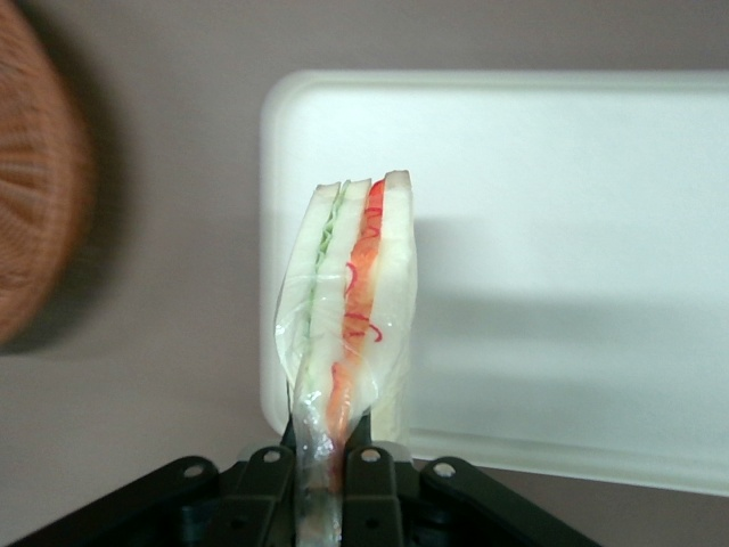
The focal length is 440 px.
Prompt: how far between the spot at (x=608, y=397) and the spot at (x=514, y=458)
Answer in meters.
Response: 0.08 m

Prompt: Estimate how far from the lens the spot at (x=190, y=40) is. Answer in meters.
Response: 0.31 m

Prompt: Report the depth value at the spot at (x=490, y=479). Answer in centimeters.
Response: 11 cm

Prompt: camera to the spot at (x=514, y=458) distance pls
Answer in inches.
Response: 13 in

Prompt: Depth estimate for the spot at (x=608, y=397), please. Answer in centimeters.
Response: 31 cm

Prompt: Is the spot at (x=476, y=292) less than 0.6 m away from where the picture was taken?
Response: yes

